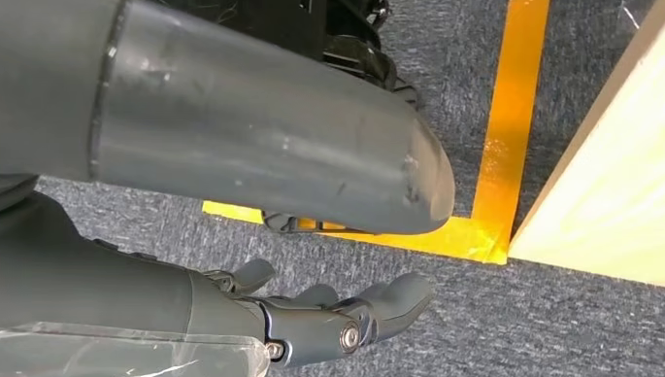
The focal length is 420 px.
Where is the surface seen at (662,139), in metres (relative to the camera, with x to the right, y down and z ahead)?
(0.145, -0.022, 0.187)

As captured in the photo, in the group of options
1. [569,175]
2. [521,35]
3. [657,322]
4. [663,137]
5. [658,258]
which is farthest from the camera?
[521,35]

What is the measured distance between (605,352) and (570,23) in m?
0.562

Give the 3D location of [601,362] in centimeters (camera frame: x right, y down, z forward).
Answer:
(38.8, 25.2, 61.4)

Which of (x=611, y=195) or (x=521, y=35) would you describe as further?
(x=521, y=35)

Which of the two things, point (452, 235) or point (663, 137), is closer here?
point (663, 137)

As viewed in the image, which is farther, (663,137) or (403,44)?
(403,44)

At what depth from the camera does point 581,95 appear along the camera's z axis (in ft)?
2.394

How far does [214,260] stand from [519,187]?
1.949ft

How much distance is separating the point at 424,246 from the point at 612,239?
35.5 cm

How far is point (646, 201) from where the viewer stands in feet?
0.898

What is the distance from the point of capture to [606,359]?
0.613 meters

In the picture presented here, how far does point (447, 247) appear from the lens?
72.2cm

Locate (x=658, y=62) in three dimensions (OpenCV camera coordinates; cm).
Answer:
(10.6, -4.1, 13.8)

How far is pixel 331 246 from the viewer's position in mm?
783

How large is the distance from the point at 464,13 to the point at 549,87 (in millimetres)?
231

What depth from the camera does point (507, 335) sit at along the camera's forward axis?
0.658 metres

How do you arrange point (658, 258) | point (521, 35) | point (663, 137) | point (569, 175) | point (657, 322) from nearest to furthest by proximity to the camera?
1. point (663, 137)
2. point (569, 175)
3. point (658, 258)
4. point (657, 322)
5. point (521, 35)

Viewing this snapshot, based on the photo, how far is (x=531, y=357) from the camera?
64.1 cm

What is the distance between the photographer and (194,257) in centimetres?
86.4

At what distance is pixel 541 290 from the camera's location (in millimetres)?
661

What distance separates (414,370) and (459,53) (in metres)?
0.586

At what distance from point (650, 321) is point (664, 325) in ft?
0.053
